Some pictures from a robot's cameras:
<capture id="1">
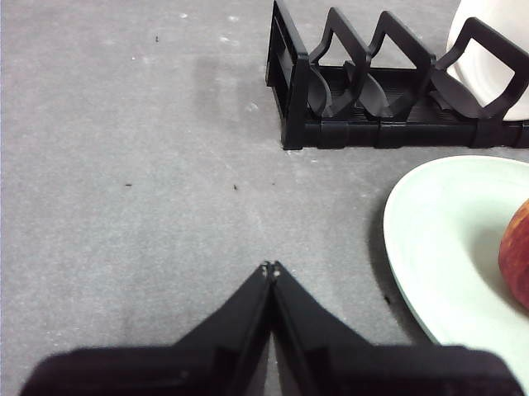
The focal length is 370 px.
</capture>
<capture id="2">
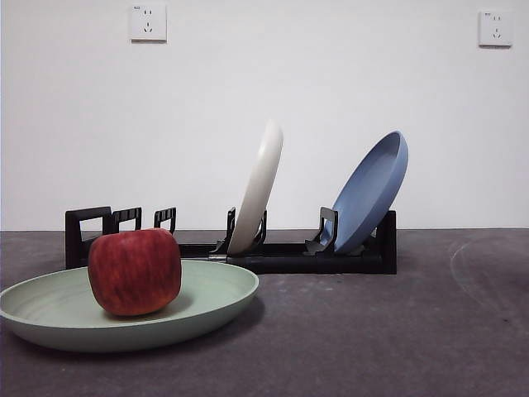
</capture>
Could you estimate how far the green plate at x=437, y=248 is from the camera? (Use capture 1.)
around 24.2 centimetres
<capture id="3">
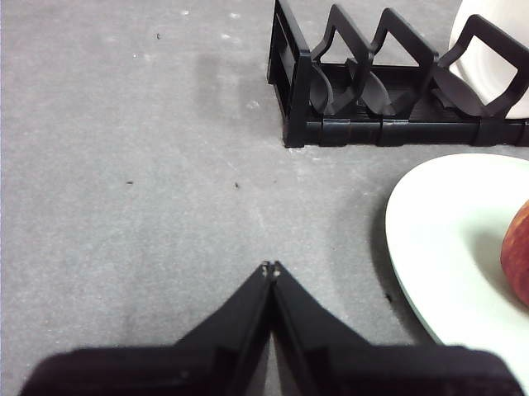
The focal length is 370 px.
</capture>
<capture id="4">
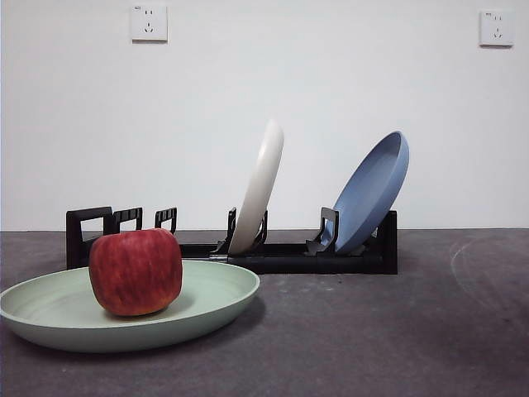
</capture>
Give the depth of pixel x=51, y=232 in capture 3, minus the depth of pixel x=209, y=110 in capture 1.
-11.2 centimetres
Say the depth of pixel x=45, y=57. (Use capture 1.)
around 37.4 centimetres
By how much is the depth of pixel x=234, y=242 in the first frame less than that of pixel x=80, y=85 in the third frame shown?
10.5 centimetres
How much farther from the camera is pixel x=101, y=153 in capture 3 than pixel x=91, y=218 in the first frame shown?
4.2 centimetres
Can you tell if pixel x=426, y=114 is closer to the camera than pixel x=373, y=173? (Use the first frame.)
no
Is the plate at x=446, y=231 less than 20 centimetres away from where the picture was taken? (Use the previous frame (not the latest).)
no
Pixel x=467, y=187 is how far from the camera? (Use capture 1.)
around 27.5 centimetres
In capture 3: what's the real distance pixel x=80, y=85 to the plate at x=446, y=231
around 32.7 centimetres
